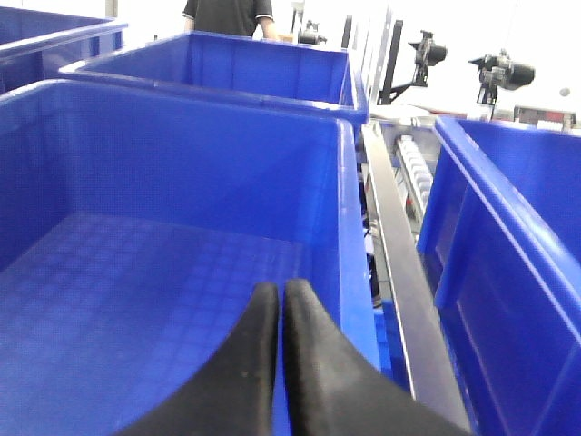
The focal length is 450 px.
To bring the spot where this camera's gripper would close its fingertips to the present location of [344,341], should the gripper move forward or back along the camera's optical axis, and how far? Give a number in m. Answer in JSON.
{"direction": "back", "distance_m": 0.034}

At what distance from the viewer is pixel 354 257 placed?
0.236 m

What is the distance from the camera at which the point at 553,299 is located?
227 millimetres

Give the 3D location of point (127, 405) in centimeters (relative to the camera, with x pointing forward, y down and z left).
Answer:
(31.4, 14.4, 10.6)

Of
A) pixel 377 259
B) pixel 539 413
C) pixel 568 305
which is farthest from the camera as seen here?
pixel 377 259

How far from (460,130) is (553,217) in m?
0.175

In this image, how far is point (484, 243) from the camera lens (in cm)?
36.0

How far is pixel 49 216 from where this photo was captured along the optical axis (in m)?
0.493

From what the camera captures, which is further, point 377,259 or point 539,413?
point 377,259

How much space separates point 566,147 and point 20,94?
562mm

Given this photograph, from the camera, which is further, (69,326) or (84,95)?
(84,95)

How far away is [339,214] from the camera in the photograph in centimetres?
27.8

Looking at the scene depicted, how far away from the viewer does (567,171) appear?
49.8 centimetres

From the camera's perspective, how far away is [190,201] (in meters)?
0.525

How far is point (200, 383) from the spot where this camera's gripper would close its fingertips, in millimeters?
50

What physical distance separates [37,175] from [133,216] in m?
0.114

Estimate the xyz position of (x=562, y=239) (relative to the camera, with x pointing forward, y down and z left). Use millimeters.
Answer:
(534, 48, -336)

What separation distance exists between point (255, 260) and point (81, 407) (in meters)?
0.224

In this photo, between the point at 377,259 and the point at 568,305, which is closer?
the point at 568,305

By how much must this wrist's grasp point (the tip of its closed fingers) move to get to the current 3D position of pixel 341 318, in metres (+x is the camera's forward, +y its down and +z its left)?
(0.072, 0.021, -0.027)

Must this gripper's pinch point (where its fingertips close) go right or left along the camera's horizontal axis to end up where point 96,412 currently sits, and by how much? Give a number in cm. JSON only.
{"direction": "left", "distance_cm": 12.5}

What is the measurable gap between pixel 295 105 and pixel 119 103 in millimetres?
188

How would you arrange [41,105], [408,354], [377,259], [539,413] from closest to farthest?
[539,413]
[408,354]
[41,105]
[377,259]

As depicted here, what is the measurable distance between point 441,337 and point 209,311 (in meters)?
0.207

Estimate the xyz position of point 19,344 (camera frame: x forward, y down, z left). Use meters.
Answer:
(0.355, 0.115, 0.205)

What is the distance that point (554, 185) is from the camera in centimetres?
50.7

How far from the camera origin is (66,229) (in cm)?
51.4
